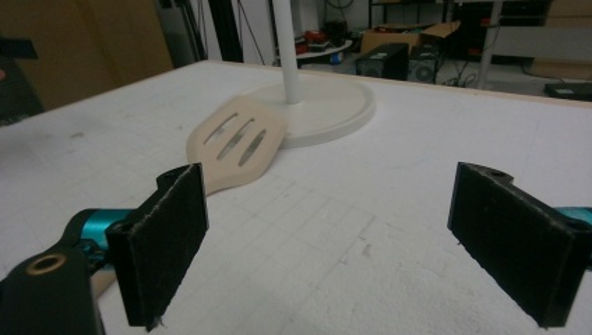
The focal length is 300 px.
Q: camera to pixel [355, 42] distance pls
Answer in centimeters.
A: 307.3 cm
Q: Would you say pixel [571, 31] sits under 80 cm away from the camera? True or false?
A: False
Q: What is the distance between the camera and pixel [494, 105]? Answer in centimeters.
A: 34.0 cm
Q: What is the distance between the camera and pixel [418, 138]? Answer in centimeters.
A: 30.0 cm
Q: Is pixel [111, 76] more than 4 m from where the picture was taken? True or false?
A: False
